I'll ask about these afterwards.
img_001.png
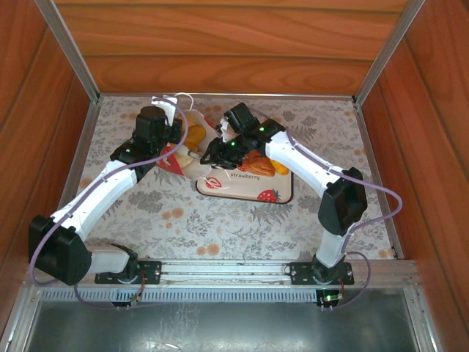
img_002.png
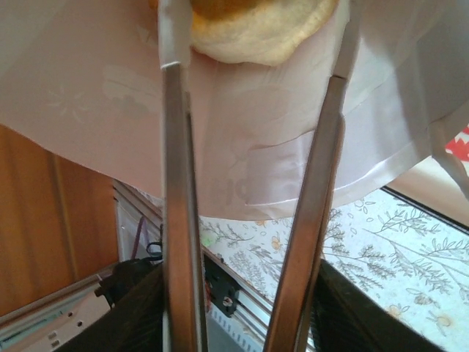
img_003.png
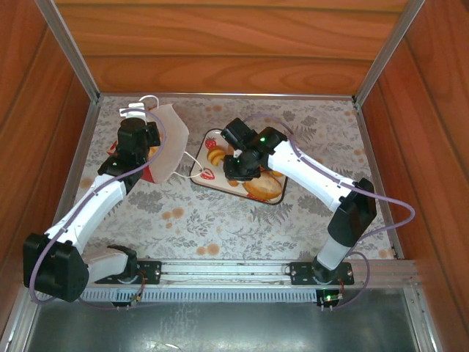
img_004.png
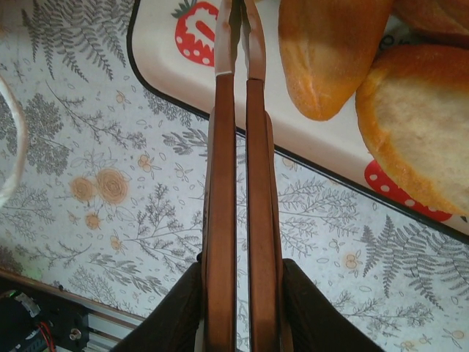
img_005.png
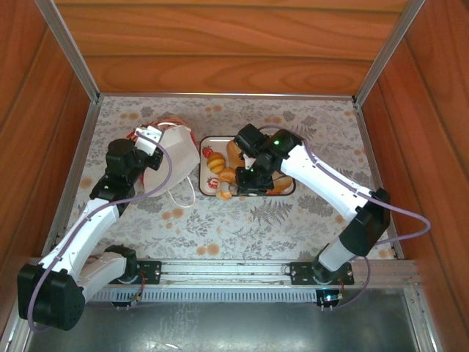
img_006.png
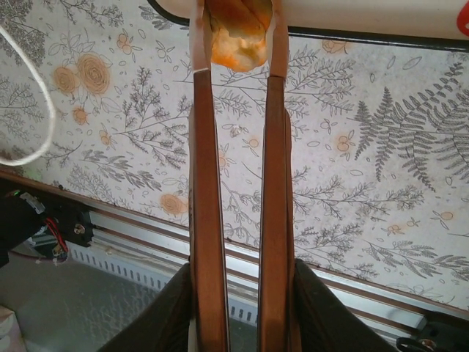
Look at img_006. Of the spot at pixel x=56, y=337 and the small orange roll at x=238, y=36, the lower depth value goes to the small orange roll at x=238, y=36.
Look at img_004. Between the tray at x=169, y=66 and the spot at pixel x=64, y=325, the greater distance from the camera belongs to the spot at pixel x=64, y=325.
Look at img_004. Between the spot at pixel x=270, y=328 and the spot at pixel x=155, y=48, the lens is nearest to the spot at pixel x=270, y=328.
